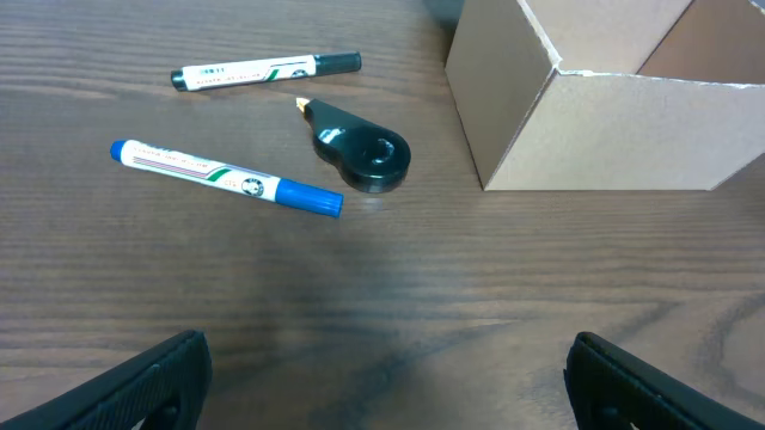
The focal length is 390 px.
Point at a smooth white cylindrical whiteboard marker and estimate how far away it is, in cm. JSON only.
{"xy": [195, 78], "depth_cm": 26.9}
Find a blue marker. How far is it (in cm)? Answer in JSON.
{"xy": [152, 159], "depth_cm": 22.5}
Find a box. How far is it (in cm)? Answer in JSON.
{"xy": [610, 91], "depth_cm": 19.6}
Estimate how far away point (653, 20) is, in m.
0.320
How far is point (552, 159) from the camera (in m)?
0.241
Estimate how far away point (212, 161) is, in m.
0.229
